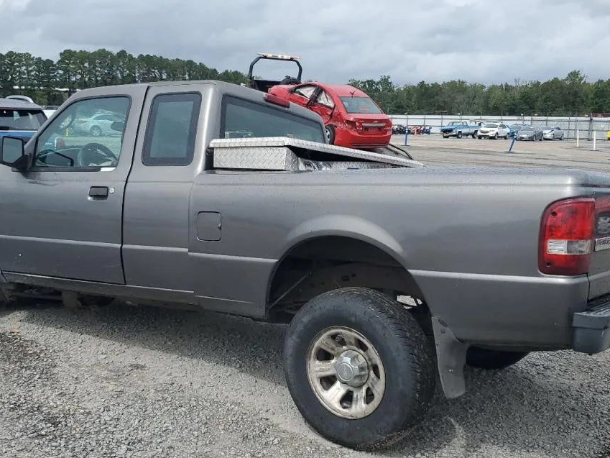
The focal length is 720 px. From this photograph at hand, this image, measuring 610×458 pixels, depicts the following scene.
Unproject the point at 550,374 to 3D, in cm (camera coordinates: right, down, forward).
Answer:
(163, 96, 474)

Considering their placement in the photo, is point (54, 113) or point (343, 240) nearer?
point (343, 240)

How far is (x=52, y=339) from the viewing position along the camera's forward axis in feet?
17.1

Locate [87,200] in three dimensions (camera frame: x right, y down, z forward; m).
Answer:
(-1.40, -0.18, 4.60)

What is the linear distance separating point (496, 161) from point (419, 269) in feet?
73.1

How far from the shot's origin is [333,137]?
643 inches

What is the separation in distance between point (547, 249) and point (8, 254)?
3.76 metres

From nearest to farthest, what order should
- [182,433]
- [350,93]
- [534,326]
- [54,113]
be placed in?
[534,326], [182,433], [54,113], [350,93]

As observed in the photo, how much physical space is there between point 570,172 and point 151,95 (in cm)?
269

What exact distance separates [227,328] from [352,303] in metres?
2.31

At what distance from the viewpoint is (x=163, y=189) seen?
428 cm

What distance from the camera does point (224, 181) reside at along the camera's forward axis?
13.3ft

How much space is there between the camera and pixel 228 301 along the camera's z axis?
4.08 m

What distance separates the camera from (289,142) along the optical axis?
3.93 metres

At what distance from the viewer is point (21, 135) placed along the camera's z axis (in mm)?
10094

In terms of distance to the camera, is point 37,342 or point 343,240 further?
point 37,342

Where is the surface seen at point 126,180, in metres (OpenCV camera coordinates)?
(-1.12, -0.31, 4.48)

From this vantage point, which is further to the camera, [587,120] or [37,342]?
[587,120]

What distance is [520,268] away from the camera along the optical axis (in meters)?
3.08

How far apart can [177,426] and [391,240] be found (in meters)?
1.53

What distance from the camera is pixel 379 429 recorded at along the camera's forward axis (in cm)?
338

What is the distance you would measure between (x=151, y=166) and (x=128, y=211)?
313 millimetres

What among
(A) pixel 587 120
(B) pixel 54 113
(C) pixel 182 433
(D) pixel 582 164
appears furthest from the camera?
(A) pixel 587 120
